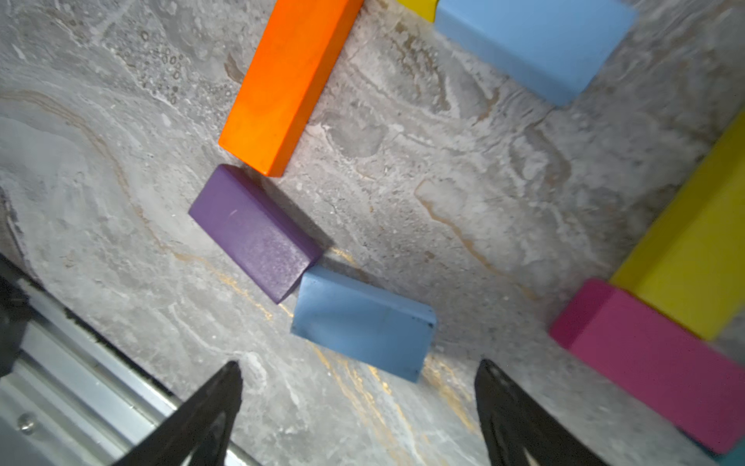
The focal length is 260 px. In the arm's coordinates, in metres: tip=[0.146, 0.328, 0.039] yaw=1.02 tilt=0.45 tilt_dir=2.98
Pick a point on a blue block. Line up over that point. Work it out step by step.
Blue block: pixel (363, 322)
Spot straight below the gripper: (370, 350)
Gap right in the picture ≈ -0.003 m
Gap up in the picture ≈ 0.012 m
Picture right, in the arm's axes = (cos(yaw), sin(yaw)) = (cos(1.02), sin(1.02)) = (0.523, 0.852)
Picture up, in the arm's axes = (-sin(yaw), cos(yaw)) = (-0.852, 0.523)
Move = gap right × picture right + gap up × picture up = -0.003 × (0.523, 0.852) + 0.012 × (-0.852, 0.523) = (-0.012, 0.004) m
Goal = tip + move = (0.146, 0.328) + (-0.012, 0.004) = (0.134, 0.332) m
Distance to move = √((-0.012)² + 0.004²) = 0.013 m
Already lined up (within 0.02 m)? 0.013 < 0.02, so yes
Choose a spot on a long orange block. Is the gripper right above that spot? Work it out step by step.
Long orange block: pixel (288, 84)
Spot straight below the gripper: (370, 350)
Gap right in the picture ≈ -0.035 m
Gap up in the picture ≈ 0.107 m
Picture right, in the arm's axes = (cos(yaw), sin(yaw)) = (cos(1.02), sin(1.02)) = (0.523, 0.852)
Picture up, in the arm's axes = (-sin(yaw), cos(yaw)) = (-0.852, 0.523)
Move = gap right × picture right + gap up × picture up = -0.035 × (0.523, 0.852) + 0.107 × (-0.852, 0.523) = (-0.109, 0.026) m
Goal = tip + move = (0.146, 0.328) + (-0.109, 0.026) = (0.037, 0.354) m
Distance to move = √((-0.109)² + 0.026²) = 0.112 m
Lined up (within 0.02 m)? 0.112 ≥ 0.02, so no
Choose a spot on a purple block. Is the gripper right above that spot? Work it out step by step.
Purple block: pixel (253, 232)
Spot straight below the gripper: (370, 350)
Gap right in the picture ≈ -0.054 m
Gap up in the picture ≈ 0.048 m
Picture right, in the arm's axes = (cos(yaw), sin(yaw)) = (cos(1.02), sin(1.02)) = (0.523, 0.852)
Picture up, in the arm's axes = (-sin(yaw), cos(yaw)) = (-0.852, 0.523)
Move = gap right × picture right + gap up × picture up = -0.054 × (0.523, 0.852) + 0.048 × (-0.852, 0.523) = (-0.069, -0.021) m
Goal = tip + move = (0.146, 0.328) + (-0.069, -0.021) = (0.077, 0.307) m
Distance to move = √((-0.069)² + (-0.021)²) = 0.072 m
Lined up (within 0.02 m)? 0.072 ≥ 0.02, so no
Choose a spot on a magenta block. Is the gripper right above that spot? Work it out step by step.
Magenta block: pixel (654, 364)
Spot straight below the gripper: (370, 350)
Gap right in the picture ≈ 0.103 m
Gap up in the picture ≈ 0.006 m, after correcting for the viewing angle (in raw pixels, the point is below the landing spot)
Picture right, in the arm's axes = (cos(yaw), sin(yaw)) = (cos(1.02), sin(1.02)) = (0.523, 0.852)
Picture up, in the arm's axes = (-sin(yaw), cos(yaw)) = (-0.852, 0.523)
Move = gap right × picture right + gap up × picture up = 0.103 × (0.523, 0.852) + 0.006 × (-0.852, 0.523) = (0.049, 0.091) m
Goal = tip + move = (0.146, 0.328) + (0.049, 0.091) = (0.195, 0.419) m
Distance to move = √(0.049² + 0.091²) = 0.103 m
Lined up (within 0.02 m)? 0.103 ≥ 0.02, so no
